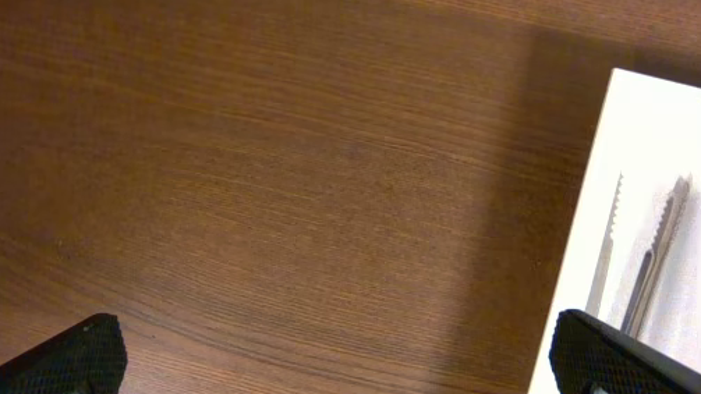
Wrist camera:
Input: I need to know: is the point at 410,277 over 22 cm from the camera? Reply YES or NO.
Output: YES.
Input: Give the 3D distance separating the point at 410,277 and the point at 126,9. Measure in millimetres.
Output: 286 mm.
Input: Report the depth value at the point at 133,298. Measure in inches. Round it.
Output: 13 in.
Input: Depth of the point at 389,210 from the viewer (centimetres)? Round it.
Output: 31 cm.
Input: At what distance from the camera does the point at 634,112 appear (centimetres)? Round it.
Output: 26 cm.
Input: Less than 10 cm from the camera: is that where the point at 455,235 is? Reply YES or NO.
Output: NO.
